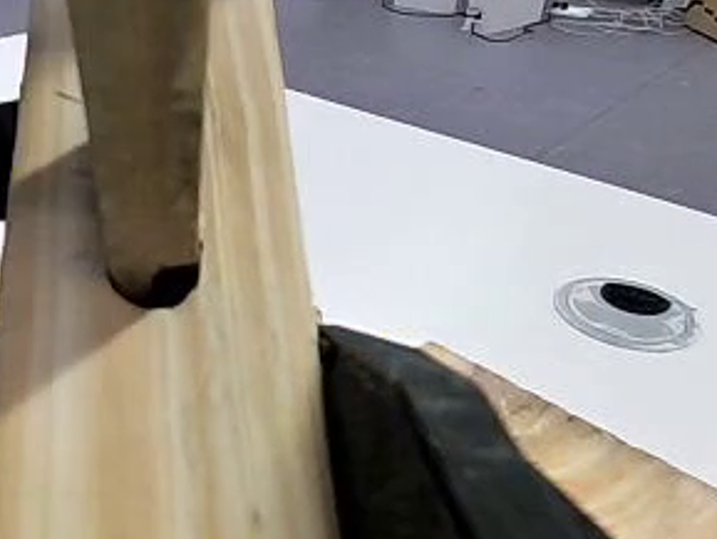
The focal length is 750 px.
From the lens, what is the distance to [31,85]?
0.359ft

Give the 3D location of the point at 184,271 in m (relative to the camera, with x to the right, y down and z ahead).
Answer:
(-0.020, 0.000, 0.087)

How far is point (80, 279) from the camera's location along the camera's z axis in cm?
8.8

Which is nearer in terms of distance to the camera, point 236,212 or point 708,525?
point 236,212

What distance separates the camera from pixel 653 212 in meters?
0.472

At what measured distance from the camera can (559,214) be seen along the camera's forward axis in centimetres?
46.0

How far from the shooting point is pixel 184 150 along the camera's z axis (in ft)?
0.233

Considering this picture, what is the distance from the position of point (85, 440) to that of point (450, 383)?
38 millimetres

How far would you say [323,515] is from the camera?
80 mm

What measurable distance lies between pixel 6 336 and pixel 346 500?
0.141 feet

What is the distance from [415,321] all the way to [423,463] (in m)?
0.299

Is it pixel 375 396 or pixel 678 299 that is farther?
pixel 678 299

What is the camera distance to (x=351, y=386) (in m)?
0.084

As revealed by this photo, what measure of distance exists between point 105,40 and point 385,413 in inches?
1.74

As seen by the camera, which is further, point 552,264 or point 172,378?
point 552,264

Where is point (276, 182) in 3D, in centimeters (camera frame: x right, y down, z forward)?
(-1.1, -1.2, 10.4)

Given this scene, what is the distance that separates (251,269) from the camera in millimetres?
93

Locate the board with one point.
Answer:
(638, 530)
